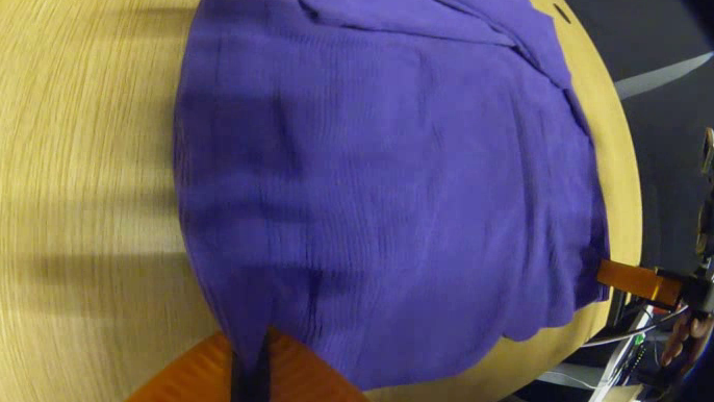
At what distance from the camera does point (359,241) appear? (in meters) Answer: 0.171 metres
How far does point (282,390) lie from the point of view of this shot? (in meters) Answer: 0.091 metres
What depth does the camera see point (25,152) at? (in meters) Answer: 0.105 metres
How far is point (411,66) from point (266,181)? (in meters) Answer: 0.141 metres
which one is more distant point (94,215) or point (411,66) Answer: point (411,66)
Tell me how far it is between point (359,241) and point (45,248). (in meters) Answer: 0.164 metres
